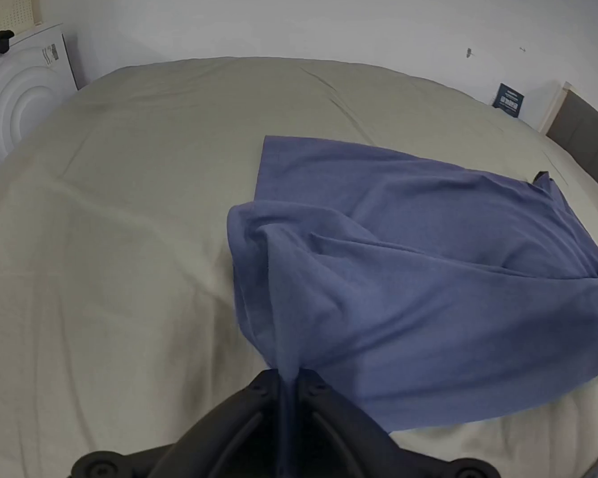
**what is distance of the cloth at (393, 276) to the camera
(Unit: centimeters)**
About 17.9 cm

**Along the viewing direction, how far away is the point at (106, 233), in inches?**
About 7.8 in

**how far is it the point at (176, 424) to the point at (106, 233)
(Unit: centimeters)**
About 18.3 cm

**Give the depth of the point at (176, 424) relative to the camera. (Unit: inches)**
About 4.6 in

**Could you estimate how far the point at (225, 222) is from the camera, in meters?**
About 0.214 m

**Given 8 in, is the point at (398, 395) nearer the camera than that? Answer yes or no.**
Yes

